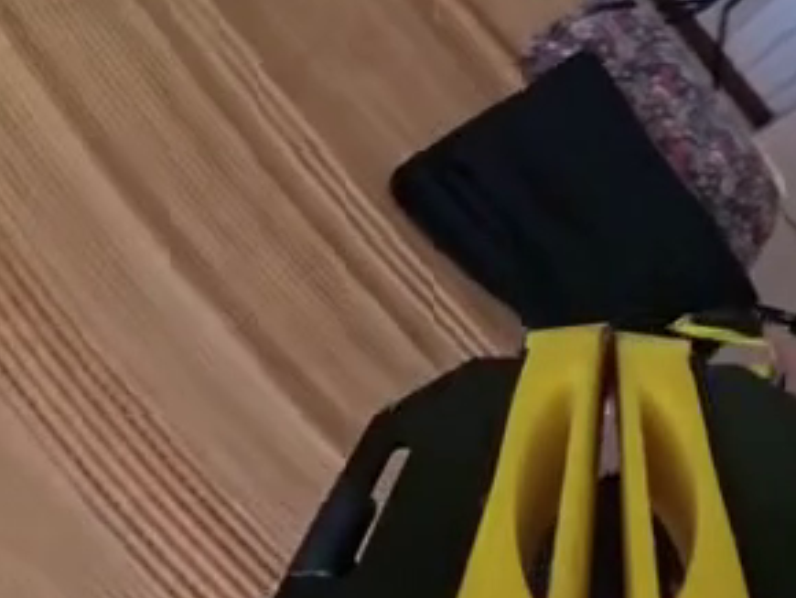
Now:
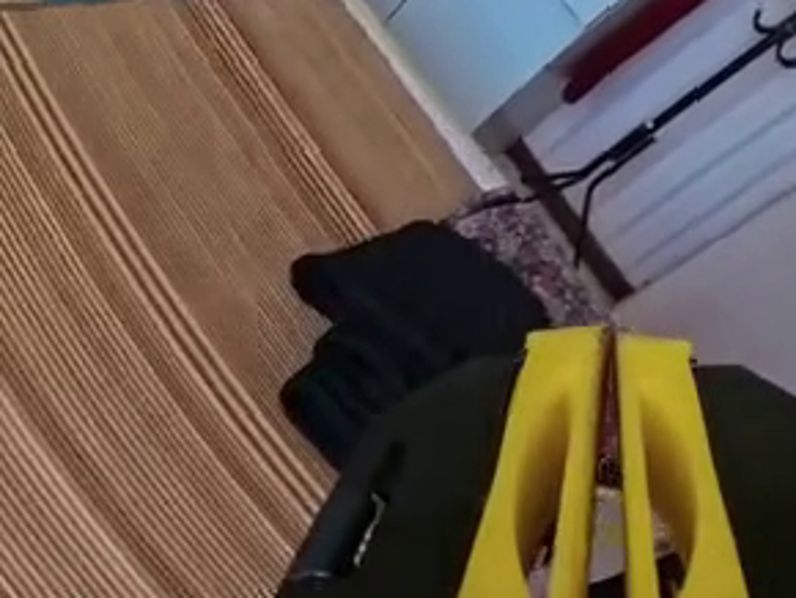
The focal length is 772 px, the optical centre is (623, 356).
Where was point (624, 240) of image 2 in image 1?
[764, 65]
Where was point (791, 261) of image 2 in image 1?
out of view
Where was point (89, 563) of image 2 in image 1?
[191, 338]
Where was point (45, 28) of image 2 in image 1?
out of view
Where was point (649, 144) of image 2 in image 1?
out of view
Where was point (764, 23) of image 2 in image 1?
out of view
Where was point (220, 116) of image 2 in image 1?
out of view
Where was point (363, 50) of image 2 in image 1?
out of view
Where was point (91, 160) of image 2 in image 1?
out of view
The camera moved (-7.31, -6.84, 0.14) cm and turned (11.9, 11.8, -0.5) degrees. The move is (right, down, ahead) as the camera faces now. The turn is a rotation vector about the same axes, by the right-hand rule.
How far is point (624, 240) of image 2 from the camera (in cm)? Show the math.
Match in image 1: (764, 65)
Lens distortion: too large to triangulate
Estimated depth ≈ 343.1 cm
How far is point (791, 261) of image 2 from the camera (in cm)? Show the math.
Match in image 1: out of view, so can't triangulate
Estimated depth ≈ 321.5 cm
